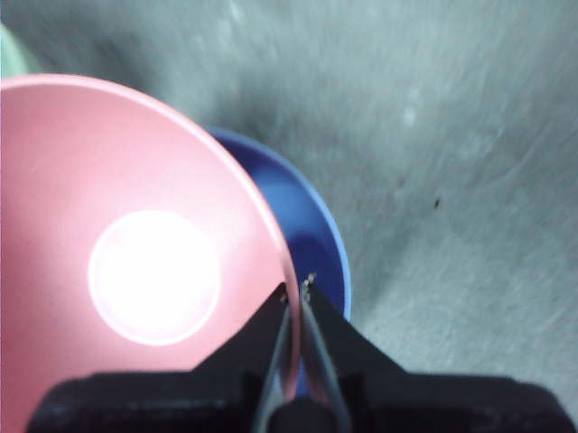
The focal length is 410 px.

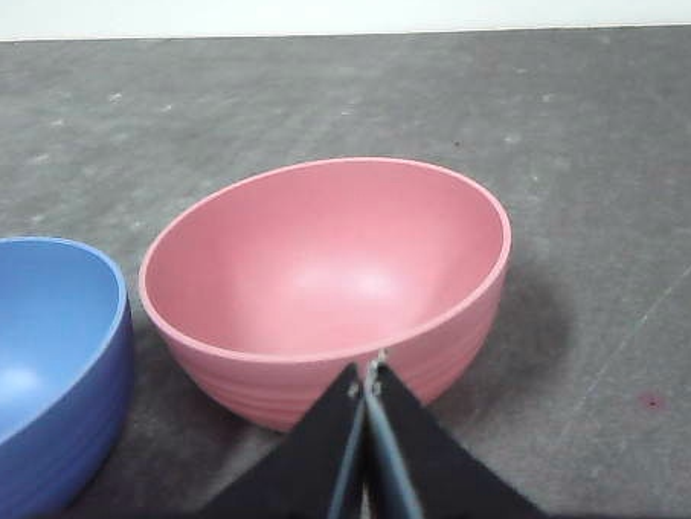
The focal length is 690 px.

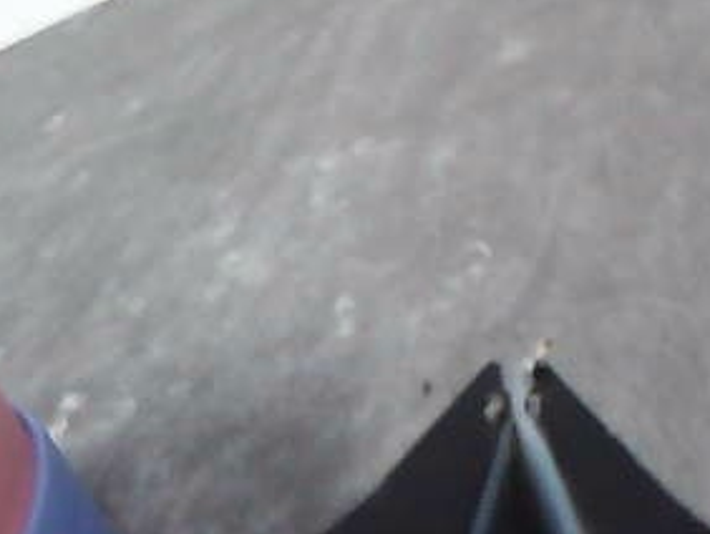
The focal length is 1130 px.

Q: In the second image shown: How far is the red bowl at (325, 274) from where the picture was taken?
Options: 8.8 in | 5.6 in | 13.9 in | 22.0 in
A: 13.9 in
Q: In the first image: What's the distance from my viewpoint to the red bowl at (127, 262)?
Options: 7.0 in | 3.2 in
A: 7.0 in
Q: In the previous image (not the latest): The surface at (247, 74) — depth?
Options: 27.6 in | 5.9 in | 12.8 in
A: 27.6 in
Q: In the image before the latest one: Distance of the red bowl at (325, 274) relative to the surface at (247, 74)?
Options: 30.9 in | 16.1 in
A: 16.1 in
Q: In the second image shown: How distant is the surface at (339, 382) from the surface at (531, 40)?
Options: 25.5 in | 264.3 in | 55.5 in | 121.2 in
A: 25.5 in
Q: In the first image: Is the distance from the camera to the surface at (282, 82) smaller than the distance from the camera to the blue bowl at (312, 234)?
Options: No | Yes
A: No
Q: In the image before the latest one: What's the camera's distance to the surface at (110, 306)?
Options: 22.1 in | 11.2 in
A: 11.2 in
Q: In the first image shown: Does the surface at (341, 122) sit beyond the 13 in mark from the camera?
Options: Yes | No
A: No
